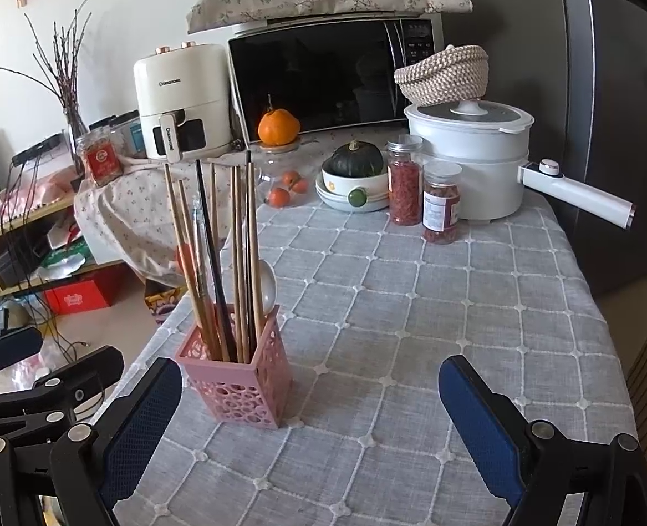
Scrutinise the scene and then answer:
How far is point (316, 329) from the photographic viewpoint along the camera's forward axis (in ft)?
1.33

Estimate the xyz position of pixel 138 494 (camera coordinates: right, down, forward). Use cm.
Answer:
(-17.3, 21.9, 23.3)

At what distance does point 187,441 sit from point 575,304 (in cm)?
49.0

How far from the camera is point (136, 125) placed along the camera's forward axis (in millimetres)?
758

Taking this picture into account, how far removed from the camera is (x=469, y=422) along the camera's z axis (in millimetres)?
89

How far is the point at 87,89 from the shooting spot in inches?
31.73

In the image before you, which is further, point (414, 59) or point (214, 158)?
point (214, 158)

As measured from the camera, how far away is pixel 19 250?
2.506 feet

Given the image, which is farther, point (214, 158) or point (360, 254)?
point (214, 158)

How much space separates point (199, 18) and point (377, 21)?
36.1 centimetres

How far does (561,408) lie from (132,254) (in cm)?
90.3

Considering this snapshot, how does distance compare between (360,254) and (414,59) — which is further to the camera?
(414,59)

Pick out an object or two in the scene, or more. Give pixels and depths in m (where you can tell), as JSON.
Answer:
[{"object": "green squash", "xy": [353, 160], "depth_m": 0.602}, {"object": "fridge", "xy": [615, 70]}]

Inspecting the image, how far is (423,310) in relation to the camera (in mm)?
408

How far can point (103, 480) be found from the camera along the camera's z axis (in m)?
0.06

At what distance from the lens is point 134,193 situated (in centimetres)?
73.3

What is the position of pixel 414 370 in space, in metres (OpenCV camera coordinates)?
(0.095, 0.112, 0.336)

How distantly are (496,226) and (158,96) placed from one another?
76.0 centimetres
